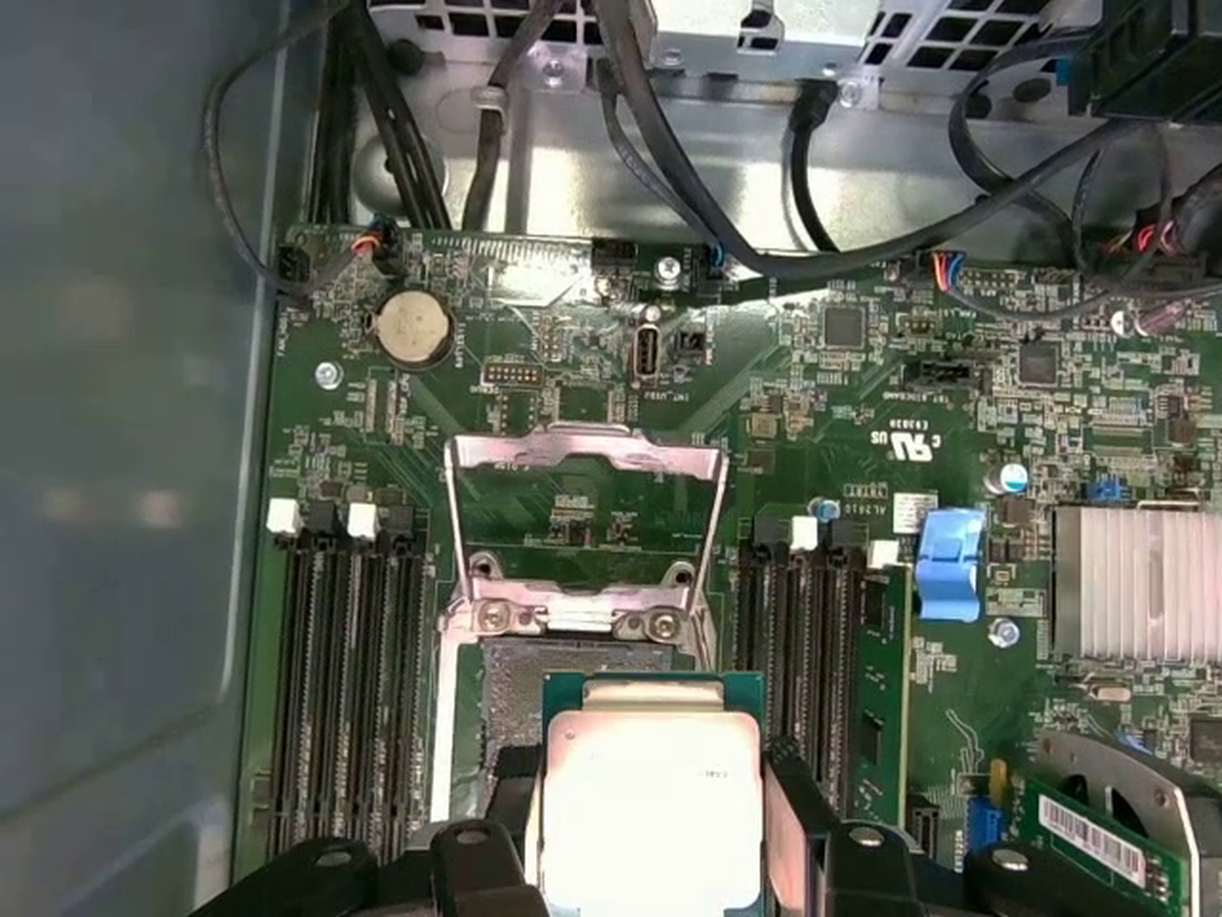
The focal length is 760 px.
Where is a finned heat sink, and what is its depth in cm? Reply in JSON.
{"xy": [1137, 583], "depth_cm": 20.3}
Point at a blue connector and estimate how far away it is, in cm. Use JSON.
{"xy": [949, 562], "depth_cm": 21.1}
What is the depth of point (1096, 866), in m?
0.16
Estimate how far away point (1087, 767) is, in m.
0.17
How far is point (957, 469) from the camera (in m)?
0.22
